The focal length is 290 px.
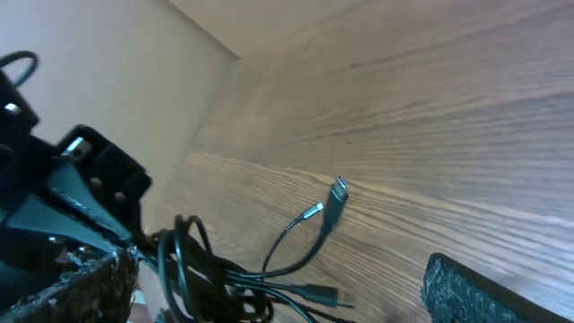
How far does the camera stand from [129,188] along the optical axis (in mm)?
228

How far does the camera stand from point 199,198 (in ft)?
2.553

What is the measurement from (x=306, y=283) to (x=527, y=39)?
37.6cm

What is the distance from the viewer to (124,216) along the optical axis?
202mm

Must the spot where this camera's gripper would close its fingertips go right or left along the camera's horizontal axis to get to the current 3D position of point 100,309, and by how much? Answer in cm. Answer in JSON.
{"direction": "left", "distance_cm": 4.8}

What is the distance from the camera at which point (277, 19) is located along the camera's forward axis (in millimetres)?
771

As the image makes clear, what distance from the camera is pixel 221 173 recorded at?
29.21 inches

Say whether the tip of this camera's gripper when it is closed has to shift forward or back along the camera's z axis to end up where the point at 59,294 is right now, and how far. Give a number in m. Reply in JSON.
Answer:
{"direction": "back", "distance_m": 0.030}

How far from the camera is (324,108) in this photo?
0.526 m

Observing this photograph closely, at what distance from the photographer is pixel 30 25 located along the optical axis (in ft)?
2.591

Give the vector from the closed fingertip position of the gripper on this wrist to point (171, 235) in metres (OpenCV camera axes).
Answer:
(-0.066, 0.010, 0.075)

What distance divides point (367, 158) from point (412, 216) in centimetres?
10.8

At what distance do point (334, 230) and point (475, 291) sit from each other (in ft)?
1.061

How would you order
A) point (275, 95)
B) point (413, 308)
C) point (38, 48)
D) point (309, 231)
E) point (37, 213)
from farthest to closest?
point (38, 48) → point (275, 95) → point (309, 231) → point (413, 308) → point (37, 213)

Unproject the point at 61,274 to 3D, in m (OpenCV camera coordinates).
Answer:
(-0.163, 0.084, 0.210)

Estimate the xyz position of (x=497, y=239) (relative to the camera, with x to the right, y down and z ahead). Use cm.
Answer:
(18.3, 6.8, 24.7)

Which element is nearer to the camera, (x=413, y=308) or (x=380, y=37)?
(x=413, y=308)

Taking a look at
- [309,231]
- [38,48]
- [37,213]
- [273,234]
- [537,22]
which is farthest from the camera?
[38,48]

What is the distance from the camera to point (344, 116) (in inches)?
18.65

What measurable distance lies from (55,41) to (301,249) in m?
0.917

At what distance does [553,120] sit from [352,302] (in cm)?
26.1

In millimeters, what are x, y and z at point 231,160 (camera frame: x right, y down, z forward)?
(-132, 1, 730)

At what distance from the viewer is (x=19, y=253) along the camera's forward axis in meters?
0.189

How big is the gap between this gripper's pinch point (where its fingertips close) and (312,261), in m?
0.316

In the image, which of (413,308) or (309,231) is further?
(309,231)

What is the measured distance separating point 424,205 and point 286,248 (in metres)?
0.215
